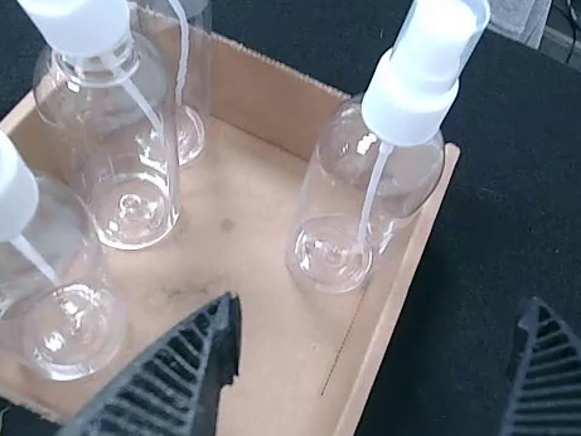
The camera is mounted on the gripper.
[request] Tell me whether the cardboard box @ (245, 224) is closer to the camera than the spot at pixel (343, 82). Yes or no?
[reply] Yes
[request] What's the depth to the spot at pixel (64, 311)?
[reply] Its depth is about 16.3 centimeters.
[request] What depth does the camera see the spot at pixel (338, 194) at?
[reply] Its depth is about 18.2 centimeters.
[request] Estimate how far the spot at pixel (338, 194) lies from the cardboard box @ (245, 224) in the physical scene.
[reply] It comes to 8.0 centimeters.
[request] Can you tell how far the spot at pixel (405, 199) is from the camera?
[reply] Approximately 17.7 centimeters.
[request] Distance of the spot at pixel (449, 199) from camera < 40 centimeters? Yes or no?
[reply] Yes
